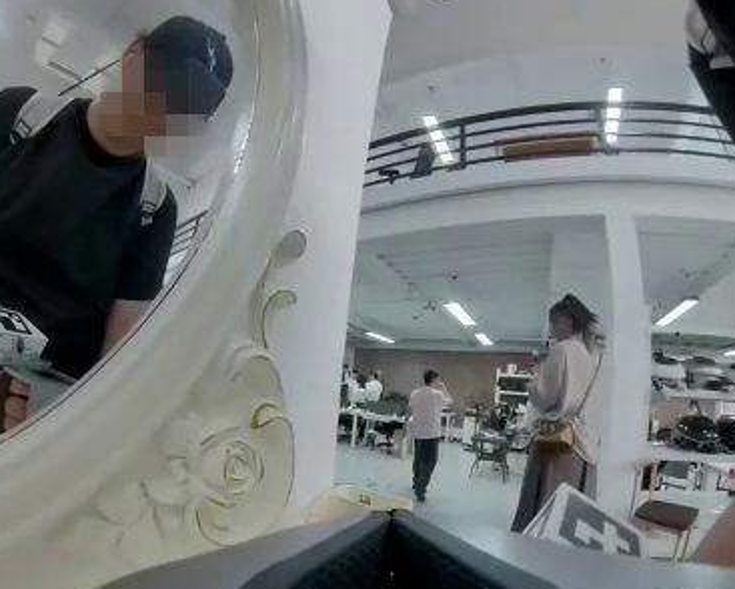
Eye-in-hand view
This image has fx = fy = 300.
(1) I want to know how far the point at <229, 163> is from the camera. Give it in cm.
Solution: It's roughly 27.9 cm from the lens.
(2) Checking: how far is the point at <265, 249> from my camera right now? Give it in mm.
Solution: The camera is 266 mm from the point at <265, 249>.
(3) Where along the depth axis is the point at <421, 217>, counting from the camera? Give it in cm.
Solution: Around 274.1 cm.
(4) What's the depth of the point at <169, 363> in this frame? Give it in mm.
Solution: It's about 184 mm away.
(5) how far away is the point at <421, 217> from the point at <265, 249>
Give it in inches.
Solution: I'd say 103.2 in.
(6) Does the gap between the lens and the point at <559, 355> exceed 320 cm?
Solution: nope
